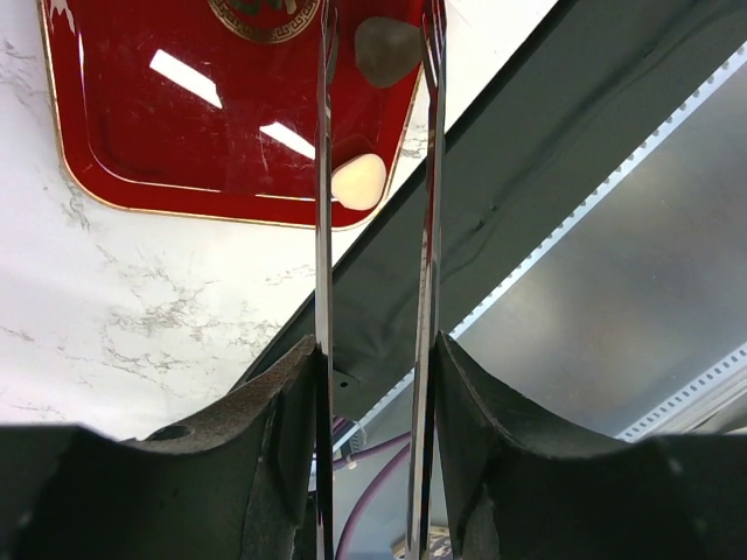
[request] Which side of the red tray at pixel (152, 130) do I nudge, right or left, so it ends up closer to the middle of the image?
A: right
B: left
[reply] B: left
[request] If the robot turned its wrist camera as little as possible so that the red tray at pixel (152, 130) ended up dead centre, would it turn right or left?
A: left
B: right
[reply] A: left
